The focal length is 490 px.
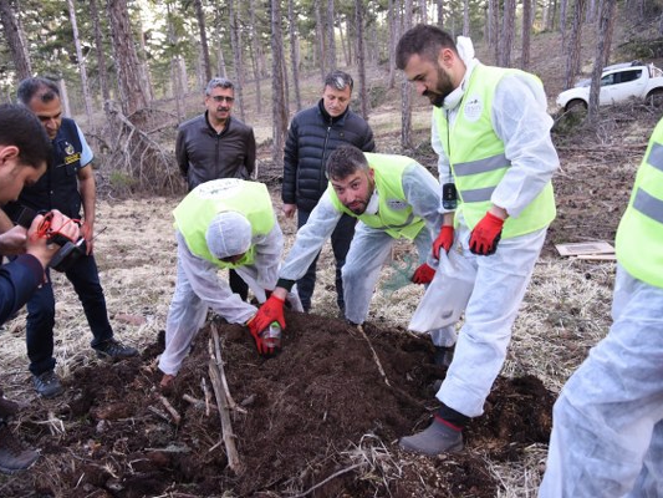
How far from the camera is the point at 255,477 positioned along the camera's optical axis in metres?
2.24

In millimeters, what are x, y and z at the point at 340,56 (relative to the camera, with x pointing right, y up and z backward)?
(950, 21451, -54790)

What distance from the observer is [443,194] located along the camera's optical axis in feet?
10.1

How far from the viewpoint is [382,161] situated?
3.27m

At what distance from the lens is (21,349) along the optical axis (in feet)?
13.1

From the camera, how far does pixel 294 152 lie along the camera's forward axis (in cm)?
446

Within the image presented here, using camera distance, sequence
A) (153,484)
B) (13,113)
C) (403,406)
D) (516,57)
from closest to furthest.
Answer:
(13,113) → (153,484) → (403,406) → (516,57)

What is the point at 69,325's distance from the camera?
4431mm

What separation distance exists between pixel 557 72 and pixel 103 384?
26499 mm

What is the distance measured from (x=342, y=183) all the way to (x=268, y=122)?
2466 centimetres

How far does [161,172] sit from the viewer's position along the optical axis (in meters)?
10.3

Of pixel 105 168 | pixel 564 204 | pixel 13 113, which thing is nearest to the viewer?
pixel 13 113

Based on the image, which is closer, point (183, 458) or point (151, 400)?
point (183, 458)

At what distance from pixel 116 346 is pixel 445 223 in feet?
8.82

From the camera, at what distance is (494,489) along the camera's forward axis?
2.16m

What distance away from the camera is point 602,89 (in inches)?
609

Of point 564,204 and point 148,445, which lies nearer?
point 148,445

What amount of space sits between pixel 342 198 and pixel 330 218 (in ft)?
0.73

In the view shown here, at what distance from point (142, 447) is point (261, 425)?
26.5 inches

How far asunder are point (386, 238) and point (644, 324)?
2322 mm

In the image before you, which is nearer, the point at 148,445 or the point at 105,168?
the point at 148,445

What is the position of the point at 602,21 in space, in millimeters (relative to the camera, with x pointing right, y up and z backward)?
(6464, 5416, -11865)

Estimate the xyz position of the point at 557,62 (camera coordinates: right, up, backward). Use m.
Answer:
(11.94, 9.82, -26.21)
